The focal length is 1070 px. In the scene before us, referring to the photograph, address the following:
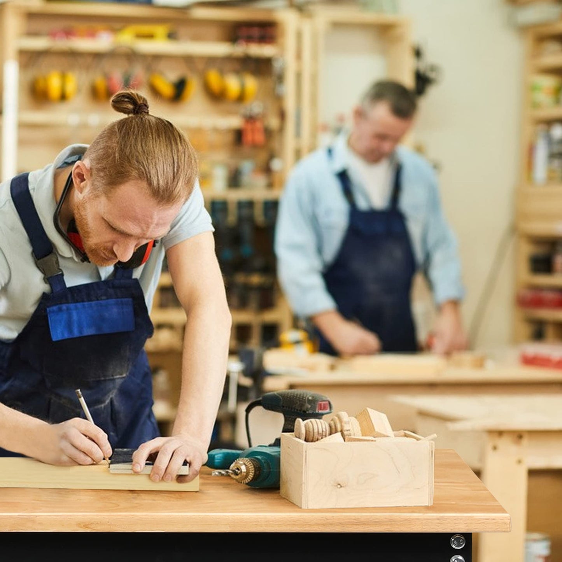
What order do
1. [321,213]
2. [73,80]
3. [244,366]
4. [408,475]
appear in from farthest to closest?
[73,80]
[321,213]
[244,366]
[408,475]

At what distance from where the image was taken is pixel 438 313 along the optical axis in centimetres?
518

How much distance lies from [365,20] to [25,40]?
200 centimetres

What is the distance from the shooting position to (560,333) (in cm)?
670

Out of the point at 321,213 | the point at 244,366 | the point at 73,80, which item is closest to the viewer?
the point at 244,366

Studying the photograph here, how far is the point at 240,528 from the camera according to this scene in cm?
186

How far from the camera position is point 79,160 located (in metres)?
2.16

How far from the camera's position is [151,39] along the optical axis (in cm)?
621

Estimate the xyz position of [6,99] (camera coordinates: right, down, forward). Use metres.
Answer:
(-1.20, -0.79, 4.63)

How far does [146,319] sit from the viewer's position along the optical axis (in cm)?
245

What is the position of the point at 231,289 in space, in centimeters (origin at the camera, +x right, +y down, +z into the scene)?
(-29, 5, 623)

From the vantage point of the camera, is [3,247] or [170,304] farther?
[170,304]

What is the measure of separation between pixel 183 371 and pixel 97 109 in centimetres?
434

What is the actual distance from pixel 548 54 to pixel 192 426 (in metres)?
5.23

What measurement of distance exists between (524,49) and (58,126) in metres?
3.05

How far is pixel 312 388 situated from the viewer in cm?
420

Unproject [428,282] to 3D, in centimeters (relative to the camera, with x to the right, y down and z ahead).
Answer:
(74, 1, 532)

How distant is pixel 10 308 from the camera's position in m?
2.33

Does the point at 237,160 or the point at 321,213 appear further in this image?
the point at 237,160

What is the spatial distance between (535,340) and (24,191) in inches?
200

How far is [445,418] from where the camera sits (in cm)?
331

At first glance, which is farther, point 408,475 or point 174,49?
point 174,49

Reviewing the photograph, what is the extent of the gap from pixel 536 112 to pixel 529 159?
296 mm
